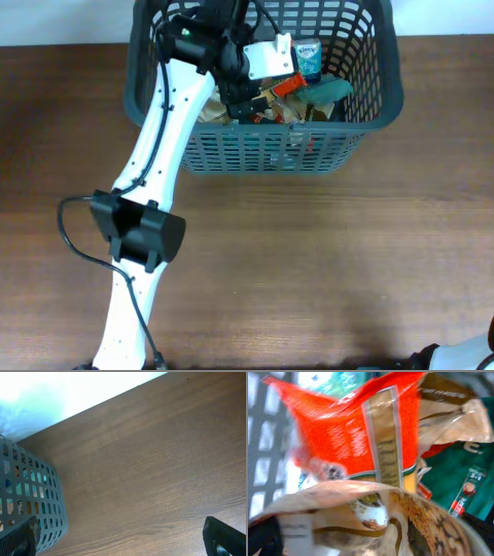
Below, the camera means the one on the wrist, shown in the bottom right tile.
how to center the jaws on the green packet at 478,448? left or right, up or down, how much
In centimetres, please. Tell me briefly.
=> Shift it 10.7 cm right and 1.1 cm up.
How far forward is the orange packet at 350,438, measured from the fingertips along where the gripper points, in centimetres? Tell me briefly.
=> Looks like 3.7 cm.
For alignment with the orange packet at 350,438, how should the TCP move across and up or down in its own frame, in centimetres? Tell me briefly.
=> Shift it 1.6 cm left and 3.9 cm up.
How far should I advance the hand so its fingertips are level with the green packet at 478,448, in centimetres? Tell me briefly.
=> Roughly 9.1 cm.
